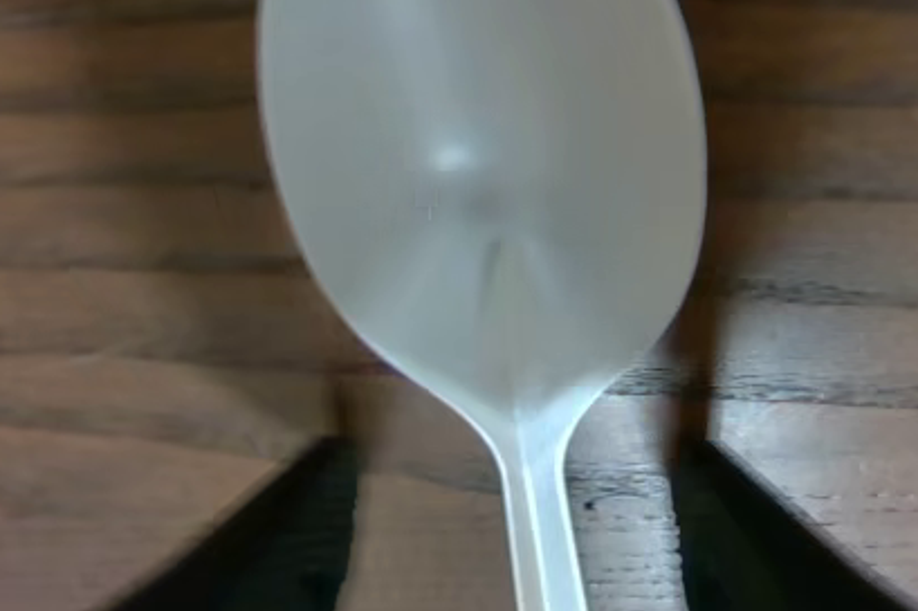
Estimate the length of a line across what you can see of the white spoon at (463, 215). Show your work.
Real span ≈ 3.9 cm
Opposite edges: (290, 215), (701, 215)
Apparent span = 701 − 290 = 411 px
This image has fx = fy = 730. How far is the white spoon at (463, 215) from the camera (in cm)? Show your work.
Depth = focal length × real span / apparent span = 730 × 3.9 / 411 = 6.9 cm
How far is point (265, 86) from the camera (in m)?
0.07
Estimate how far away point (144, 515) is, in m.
0.11
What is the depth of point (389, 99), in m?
0.07
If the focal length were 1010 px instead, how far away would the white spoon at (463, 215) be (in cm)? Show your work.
Depth = focal length × real span / apparent span = 1010 × 3.9 / 411 = 9.6 cm
